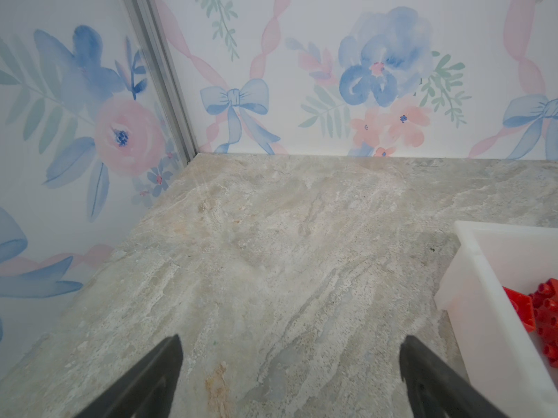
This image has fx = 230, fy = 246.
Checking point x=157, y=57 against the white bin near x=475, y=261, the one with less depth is the white bin near x=475, y=261.
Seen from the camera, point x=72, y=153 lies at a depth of thirty-two centimetres.
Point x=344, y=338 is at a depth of twenty-one centimetres.
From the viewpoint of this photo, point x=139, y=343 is twenty-three centimetres away.
